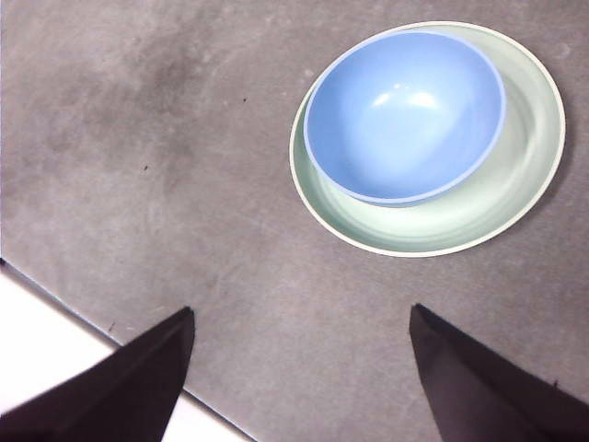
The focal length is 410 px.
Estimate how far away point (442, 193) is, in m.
0.274
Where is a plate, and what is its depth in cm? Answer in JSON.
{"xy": [515, 184], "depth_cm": 29.8}
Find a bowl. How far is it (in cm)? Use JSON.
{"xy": [405, 114], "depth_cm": 35.5}
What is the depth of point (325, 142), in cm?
33.4
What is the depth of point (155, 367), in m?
0.096
